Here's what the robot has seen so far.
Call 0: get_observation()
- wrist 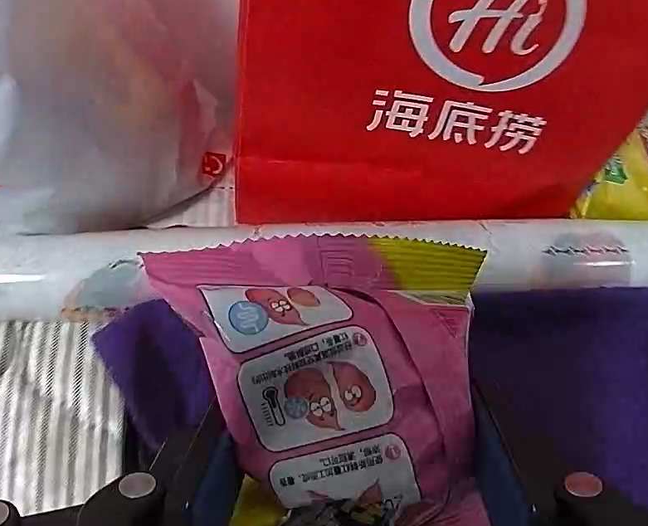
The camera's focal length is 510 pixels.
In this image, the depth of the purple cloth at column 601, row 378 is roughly 267 mm.
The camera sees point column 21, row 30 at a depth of 151 mm.
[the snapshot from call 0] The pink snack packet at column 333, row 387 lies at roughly 94 mm from the camera.
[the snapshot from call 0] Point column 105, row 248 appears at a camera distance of 227 mm.
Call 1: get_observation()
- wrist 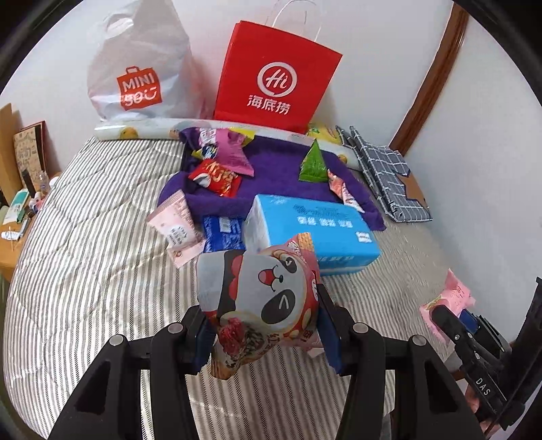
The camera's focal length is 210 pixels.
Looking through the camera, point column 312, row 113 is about 427 mm away.
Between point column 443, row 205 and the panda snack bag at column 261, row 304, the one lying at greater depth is point column 443, row 205.
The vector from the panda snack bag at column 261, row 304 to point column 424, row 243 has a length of 528 mm.
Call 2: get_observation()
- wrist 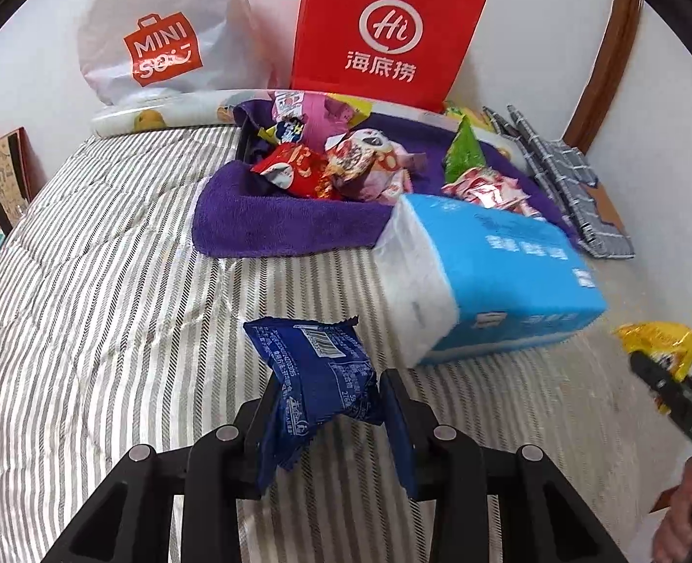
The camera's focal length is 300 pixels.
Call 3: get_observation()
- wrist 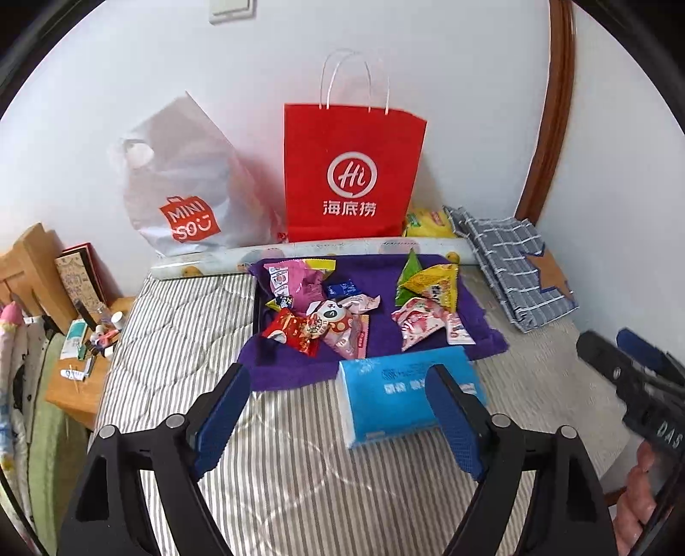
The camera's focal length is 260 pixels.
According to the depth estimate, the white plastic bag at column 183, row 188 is 324 mm from the camera.
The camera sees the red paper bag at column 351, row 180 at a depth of 416 mm.
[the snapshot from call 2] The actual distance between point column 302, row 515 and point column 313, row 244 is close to 149 mm.
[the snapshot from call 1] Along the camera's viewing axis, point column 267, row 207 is 224 mm out.
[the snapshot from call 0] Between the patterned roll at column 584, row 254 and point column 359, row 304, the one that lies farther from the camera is the patterned roll at column 584, row 254.
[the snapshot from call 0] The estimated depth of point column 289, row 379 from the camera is 94 mm.
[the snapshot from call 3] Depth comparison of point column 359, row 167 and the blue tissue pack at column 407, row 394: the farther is point column 359, row 167.
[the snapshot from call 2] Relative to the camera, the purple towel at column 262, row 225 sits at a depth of 168 mm.
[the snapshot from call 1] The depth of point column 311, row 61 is 317 mm.
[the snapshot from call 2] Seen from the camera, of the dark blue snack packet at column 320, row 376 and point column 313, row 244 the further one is point column 313, row 244.
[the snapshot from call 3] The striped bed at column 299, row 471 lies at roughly 232 mm from the camera.
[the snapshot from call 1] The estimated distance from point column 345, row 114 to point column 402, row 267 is 516 mm.
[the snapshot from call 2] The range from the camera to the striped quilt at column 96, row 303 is 135 mm.
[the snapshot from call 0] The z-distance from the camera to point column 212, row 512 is 80 mm.
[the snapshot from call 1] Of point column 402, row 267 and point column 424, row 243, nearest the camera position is point column 402, row 267.
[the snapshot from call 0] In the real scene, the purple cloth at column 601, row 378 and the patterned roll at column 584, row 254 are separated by 76 mm, point to point.
